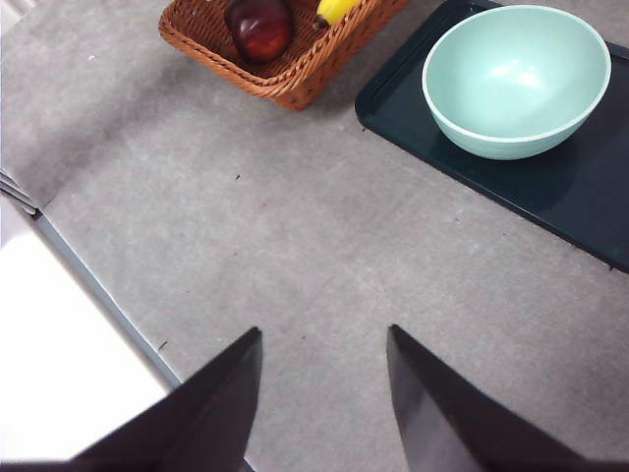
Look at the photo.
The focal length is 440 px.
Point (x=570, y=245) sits 30 centimeters from the camera.
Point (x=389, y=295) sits 32 centimeters from the camera.
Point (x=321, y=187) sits 38 centimeters from the camera.
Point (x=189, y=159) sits 43 centimeters from the camera.
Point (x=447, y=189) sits 35 centimeters from the camera.
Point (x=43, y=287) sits 41 centimeters from the camera.
